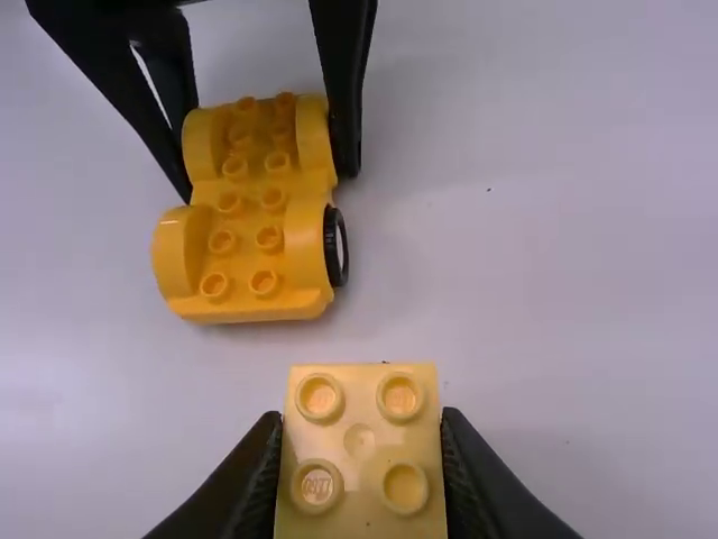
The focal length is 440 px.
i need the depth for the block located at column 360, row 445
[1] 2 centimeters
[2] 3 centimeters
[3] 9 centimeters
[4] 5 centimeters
[3] 9 centimeters
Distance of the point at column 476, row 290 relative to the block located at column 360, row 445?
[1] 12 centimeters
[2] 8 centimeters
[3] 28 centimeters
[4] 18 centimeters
[2] 8 centimeters
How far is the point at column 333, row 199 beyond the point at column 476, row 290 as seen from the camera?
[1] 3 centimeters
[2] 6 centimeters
[1] 3 centimeters
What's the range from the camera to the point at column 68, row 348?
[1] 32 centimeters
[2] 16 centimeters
[2] 16 centimeters
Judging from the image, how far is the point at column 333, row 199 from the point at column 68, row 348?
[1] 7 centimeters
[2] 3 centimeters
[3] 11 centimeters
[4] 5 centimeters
[3] 11 centimeters
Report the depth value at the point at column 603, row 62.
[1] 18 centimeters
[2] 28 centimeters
[1] 18 centimeters
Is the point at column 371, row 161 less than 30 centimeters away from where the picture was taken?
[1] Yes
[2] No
[1] Yes
